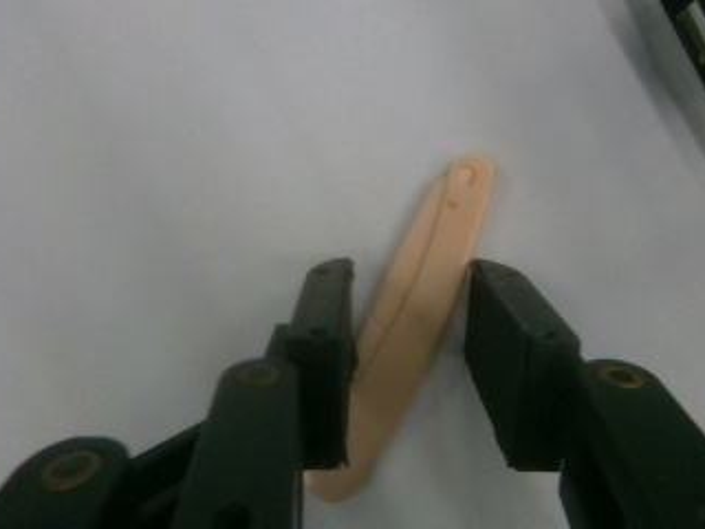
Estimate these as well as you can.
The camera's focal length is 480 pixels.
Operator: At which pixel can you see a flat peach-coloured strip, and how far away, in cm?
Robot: column 430, row 274, 11 centimetres
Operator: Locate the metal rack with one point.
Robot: No metal rack in view, so I can't say.
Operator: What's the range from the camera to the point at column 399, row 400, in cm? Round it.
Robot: 11 centimetres
